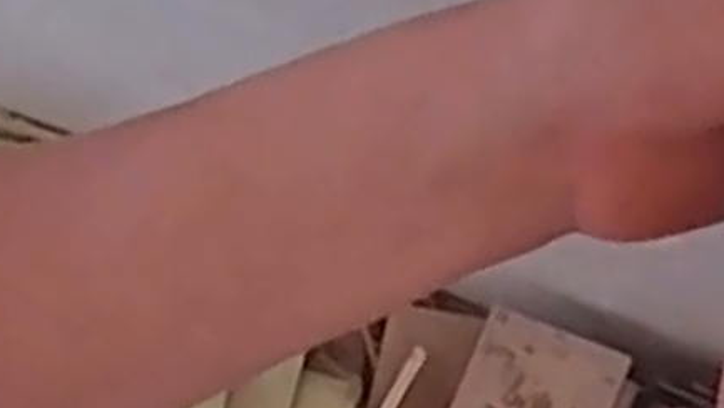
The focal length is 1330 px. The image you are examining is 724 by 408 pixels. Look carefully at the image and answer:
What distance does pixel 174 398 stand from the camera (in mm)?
350

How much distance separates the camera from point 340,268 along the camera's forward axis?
327 mm

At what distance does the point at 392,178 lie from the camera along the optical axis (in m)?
0.307

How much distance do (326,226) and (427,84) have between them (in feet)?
0.139

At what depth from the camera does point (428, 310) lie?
130.8 cm

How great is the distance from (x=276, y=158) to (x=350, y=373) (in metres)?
0.985

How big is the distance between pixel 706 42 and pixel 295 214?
10.4 centimetres

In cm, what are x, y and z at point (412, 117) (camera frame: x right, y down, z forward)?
(1.1, -1.9, 30.2)

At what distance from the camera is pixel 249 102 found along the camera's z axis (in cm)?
32.5

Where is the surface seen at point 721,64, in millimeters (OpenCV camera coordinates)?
(75, -29, 276)

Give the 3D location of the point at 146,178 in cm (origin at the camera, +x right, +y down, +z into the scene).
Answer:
(-5.2, -0.6, 32.5)

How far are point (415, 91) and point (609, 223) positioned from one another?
0.056 m

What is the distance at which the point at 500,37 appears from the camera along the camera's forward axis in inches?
11.91

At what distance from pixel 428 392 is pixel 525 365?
0.163 metres

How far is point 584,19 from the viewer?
0.964ft

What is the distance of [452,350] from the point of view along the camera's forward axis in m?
1.295

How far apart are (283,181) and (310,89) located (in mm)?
23

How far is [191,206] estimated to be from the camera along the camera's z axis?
1.061 ft
